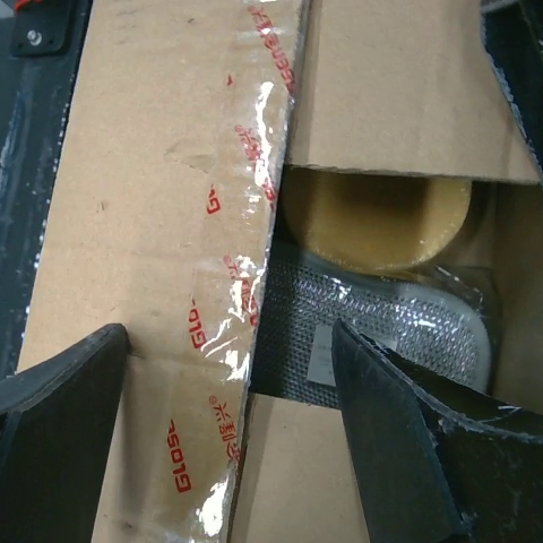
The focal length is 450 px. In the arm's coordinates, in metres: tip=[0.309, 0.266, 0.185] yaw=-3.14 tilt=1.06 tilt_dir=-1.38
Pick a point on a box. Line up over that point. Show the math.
Box: at (398, 95)
Spot straight below the gripper: (228, 331)
Offset right in the image ≈ 0.057 m
Offset up in the image ≈ 0.071 m
Image right, in the arm's axes = (cos(yaw), sin(yaw)) = (cos(-3.14), sin(-3.14)) = (-1.000, -0.002)
Image up, in the arm's axes = (-sin(yaw), cos(yaw)) = (0.002, -1.000)
Move = offset right · image right + offset up · image up = 0.057 · (-1.000, -0.002) + 0.071 · (0.002, -1.000) = (-0.057, -0.071) m
Target = tip + move = (0.309, 0.266) + (-0.057, -0.071) = (0.252, 0.195) m
Distance to move = √((-0.057)² + (-0.071)²) = 0.091 m
Already lined up (within 0.02 m)? 0.091 ≥ 0.02, so no
